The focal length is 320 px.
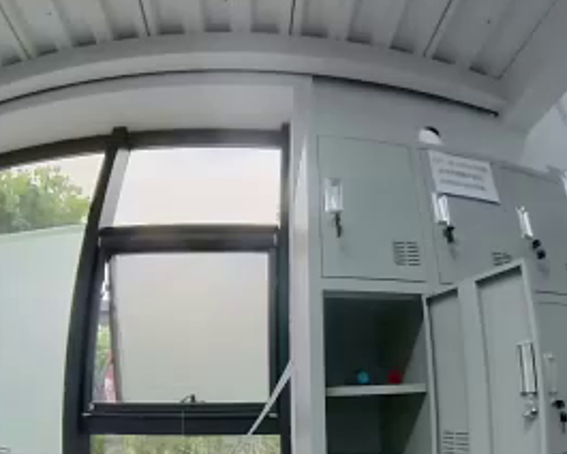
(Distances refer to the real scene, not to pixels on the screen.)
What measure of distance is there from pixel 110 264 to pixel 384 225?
54.14 inches

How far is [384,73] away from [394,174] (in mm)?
1132

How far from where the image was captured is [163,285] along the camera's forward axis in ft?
5.036

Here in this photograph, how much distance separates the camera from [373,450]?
2.741 ft

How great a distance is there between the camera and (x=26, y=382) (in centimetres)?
123.0

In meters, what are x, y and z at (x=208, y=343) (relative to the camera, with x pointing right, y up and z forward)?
(-0.354, -0.515, 1.401)

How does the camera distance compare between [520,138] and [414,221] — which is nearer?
[414,221]

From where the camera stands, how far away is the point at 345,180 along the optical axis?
85.1 cm

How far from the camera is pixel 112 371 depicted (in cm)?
133.1

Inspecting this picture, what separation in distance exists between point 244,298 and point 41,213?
4.286 feet

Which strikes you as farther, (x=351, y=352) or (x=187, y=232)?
(x=187, y=232)

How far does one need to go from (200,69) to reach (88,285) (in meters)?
1.202

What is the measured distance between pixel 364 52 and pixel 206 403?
6.292 feet

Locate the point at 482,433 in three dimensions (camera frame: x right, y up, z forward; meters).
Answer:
(0.374, -0.356, 0.443)

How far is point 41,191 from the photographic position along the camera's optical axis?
5.878 feet

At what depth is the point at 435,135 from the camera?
1014 mm

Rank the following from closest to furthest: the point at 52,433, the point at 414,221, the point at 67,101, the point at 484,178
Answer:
the point at 414,221, the point at 484,178, the point at 52,433, the point at 67,101

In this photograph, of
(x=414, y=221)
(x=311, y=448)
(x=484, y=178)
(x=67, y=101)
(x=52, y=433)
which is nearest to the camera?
(x=311, y=448)

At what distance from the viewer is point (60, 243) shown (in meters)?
1.595

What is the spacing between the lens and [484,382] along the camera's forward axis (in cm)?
48.5

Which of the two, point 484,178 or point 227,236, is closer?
point 484,178

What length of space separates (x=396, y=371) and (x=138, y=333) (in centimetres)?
119.5

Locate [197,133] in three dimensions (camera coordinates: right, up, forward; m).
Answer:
(-0.491, 0.552, 1.960)
